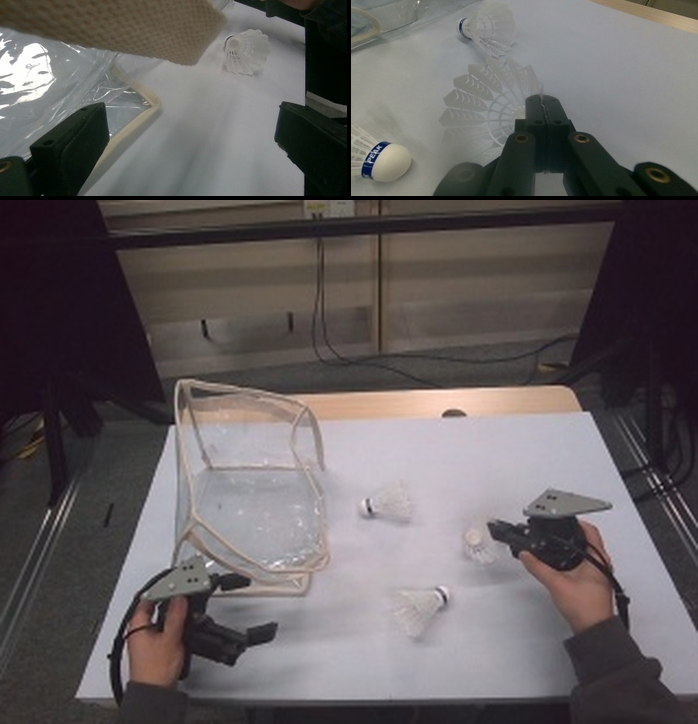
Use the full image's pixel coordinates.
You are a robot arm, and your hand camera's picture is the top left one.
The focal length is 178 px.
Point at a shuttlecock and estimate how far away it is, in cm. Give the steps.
Location: (245, 51)
Endpoints: (223, 52), (269, 52)
Size in the image = 269 − 223 = 46 px
Real size ≈ 7.0 cm
Distance = focal length × real size / size in the image = 178 × 7.0 / 46 = 27.1 cm
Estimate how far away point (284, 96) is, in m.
0.242
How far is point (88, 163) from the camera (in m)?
0.073
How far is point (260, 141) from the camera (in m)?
0.179
